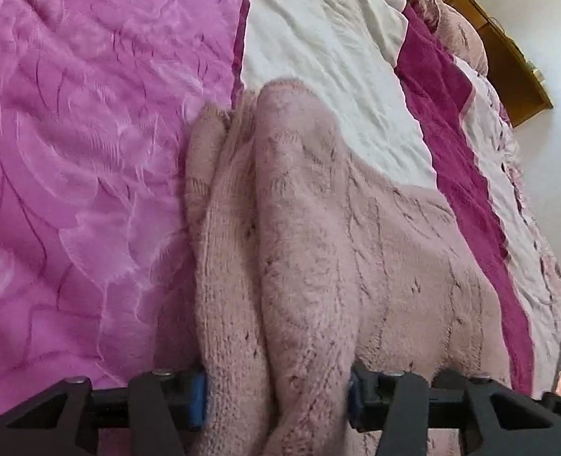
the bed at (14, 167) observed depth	14 centimeters
